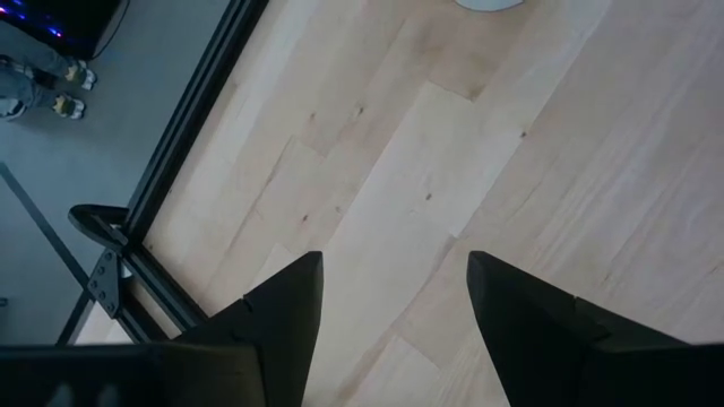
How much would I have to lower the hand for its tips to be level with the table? 18.8 centimeters
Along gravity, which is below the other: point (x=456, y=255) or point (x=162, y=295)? Point (x=456, y=255)
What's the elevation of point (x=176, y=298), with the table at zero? 1.7 centimeters
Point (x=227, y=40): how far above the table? 1.6 centimeters
